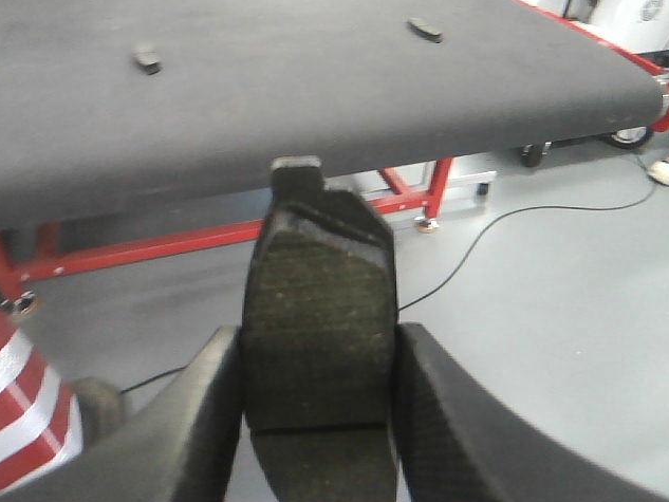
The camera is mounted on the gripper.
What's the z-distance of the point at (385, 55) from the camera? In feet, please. Approx. 2.9 feet.
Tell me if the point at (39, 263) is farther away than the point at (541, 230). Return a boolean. False
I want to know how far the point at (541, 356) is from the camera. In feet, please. Approx. 5.2 feet.
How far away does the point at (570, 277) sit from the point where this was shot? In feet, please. Approx. 6.0 feet.
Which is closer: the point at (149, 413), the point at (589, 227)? The point at (149, 413).
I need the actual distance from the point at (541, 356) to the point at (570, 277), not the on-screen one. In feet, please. Approx. 1.3 feet.
